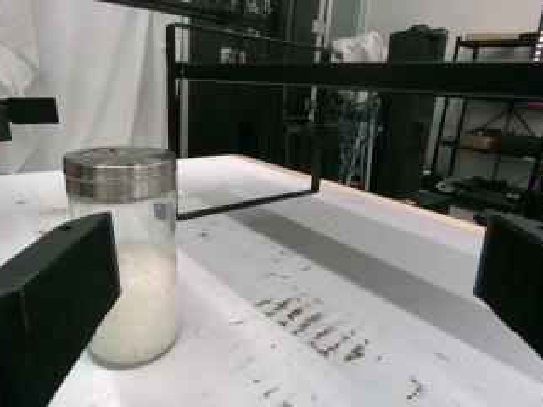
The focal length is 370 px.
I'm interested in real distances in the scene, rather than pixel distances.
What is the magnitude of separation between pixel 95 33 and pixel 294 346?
5.972 ft

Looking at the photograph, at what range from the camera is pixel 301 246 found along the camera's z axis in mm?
326

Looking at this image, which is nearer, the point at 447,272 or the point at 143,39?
the point at 447,272

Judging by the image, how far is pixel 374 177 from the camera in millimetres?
2598

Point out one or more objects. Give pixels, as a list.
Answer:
- shaker (123, 255)

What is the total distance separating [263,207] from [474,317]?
0.24 metres

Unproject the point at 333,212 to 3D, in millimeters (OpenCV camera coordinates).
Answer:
(70, 11, 424)

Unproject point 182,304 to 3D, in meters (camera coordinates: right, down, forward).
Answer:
(-0.056, 0.064, 0.232)

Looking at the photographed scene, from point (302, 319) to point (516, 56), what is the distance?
3229 millimetres

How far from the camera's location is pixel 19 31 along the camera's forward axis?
141.2cm

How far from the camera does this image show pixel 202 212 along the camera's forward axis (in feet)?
1.26

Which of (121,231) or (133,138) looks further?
(133,138)

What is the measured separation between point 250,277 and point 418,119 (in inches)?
91.82

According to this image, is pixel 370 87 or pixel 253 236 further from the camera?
pixel 253 236

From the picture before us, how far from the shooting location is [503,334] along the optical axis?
0.22 metres

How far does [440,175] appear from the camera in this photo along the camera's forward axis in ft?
10.65

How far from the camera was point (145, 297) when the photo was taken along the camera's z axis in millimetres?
168

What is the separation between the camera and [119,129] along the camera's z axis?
1.74 m
